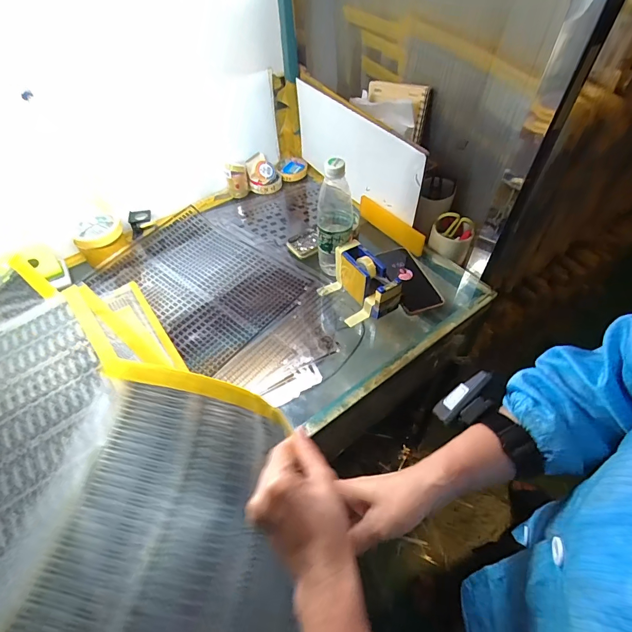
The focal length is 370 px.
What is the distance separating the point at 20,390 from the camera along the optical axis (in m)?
0.567

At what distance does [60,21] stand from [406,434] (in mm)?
1464

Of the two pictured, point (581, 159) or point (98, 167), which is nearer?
point (581, 159)

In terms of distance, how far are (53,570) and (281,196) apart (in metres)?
0.814

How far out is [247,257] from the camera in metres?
0.781

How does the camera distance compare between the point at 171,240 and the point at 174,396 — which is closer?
the point at 174,396

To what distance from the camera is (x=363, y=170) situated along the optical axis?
85.7 centimetres

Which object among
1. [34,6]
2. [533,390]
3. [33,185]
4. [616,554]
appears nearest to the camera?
[616,554]

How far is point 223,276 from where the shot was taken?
749 mm

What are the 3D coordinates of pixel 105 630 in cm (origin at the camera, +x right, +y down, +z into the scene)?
(-21.9, 32.8, 38.3)

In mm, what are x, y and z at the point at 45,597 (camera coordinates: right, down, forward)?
(-294, 305, 398)

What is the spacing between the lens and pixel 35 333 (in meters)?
0.640

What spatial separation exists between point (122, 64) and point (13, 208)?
1.891 ft

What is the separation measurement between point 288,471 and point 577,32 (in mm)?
585

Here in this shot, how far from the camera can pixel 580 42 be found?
0.455 m

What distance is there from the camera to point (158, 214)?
1.236 m

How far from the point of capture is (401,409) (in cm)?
128.7

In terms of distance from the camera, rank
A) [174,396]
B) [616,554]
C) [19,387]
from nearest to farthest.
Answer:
[616,554], [174,396], [19,387]

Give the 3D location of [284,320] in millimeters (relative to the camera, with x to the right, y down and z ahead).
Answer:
(-58, 9, 668)

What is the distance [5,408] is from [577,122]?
3.038ft

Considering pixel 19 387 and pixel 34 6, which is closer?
pixel 19 387

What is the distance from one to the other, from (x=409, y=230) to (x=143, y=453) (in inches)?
24.36

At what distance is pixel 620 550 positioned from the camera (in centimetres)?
21.5
